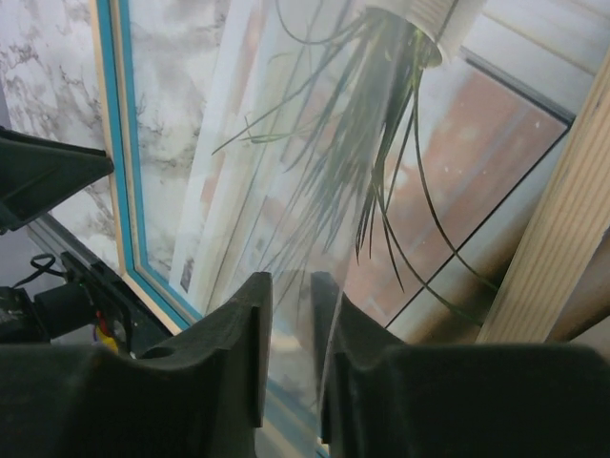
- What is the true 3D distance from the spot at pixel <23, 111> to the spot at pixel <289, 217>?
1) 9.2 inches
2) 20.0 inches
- 2
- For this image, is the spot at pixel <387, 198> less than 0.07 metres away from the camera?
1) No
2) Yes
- 1
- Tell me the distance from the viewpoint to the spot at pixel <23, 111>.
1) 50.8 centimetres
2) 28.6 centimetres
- 1
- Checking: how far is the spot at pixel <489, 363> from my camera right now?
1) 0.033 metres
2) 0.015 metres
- 1
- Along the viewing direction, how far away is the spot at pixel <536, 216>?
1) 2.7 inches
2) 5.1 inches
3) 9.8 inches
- 2
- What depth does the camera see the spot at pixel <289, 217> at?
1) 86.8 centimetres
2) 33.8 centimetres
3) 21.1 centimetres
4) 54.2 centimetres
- 3
